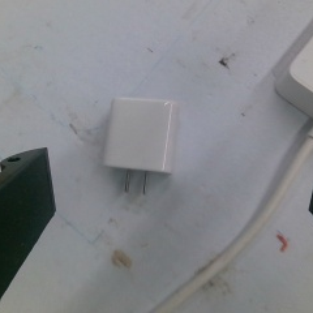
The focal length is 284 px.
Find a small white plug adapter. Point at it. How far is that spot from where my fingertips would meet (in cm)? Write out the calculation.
Where the fingertips would meet: pixel (180, 175), depth ≈ 11.4 cm
Small white plug adapter: pixel (141, 137), depth ≈ 18.9 cm
Forward = object depth - fingertip depth = 18.9 - 11.4 = 7.5 cm
Right of the fingertips ≈ -2.0 cm
Down from the fingertips ≈ -2.0 cm
Total distance = sqrt(forward^2 + right^2 + down^2) = sqrt(7.5^2 + (-2.0)^2 + (-2.0)^2) = 8.0 cm
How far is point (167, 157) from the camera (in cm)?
18.6
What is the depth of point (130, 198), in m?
0.21
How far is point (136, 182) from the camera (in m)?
0.21
